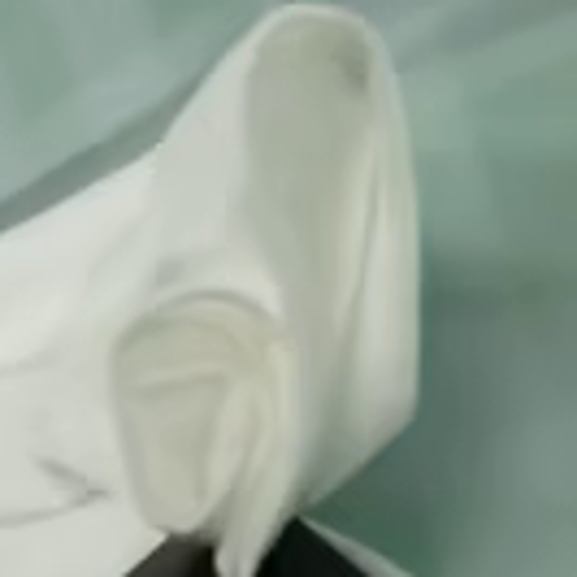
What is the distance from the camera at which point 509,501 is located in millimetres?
200

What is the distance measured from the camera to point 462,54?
7.10 inches

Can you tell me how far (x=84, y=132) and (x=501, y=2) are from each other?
136 millimetres

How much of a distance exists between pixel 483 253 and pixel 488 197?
0.036ft

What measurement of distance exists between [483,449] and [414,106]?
0.069 metres

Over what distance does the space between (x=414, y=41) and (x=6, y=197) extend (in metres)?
0.172

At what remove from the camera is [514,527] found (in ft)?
0.660

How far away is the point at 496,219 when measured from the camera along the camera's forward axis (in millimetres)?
185

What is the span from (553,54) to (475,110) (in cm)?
1.8

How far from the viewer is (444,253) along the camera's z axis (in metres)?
0.196

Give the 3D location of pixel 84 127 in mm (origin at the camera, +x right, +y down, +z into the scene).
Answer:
(-56, -44, 272)

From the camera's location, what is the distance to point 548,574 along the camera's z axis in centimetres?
19.8

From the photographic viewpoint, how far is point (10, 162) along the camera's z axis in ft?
1.007

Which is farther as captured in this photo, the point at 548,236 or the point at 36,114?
the point at 36,114

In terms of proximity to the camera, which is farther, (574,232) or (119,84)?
(119,84)

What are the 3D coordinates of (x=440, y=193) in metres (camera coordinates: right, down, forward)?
(0.029, -0.018, 0.192)

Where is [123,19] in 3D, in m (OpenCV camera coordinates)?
(-0.041, -0.066, 0.246)

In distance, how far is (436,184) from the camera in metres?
0.193

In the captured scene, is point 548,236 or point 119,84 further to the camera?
point 119,84

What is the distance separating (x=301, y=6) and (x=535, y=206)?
2.49 inches

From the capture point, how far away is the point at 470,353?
0.197 m
